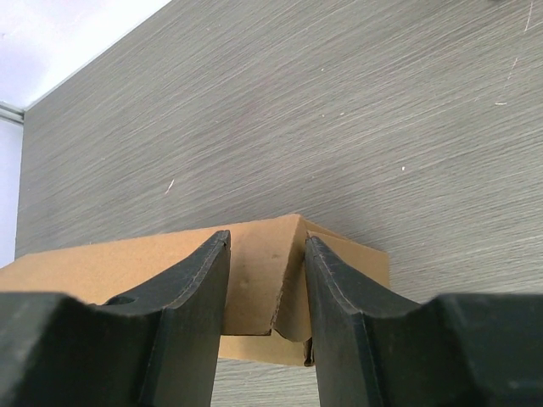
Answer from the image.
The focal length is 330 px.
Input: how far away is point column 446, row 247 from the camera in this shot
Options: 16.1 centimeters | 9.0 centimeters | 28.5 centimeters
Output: 28.5 centimeters
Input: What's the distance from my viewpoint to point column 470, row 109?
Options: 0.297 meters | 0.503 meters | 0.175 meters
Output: 0.297 meters
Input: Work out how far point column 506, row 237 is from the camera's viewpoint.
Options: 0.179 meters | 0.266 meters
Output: 0.266 meters
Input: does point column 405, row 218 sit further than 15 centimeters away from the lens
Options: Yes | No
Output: Yes
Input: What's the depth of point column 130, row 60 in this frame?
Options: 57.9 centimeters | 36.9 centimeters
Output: 57.9 centimeters
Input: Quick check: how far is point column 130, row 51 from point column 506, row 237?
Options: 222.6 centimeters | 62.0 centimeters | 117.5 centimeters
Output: 62.0 centimeters
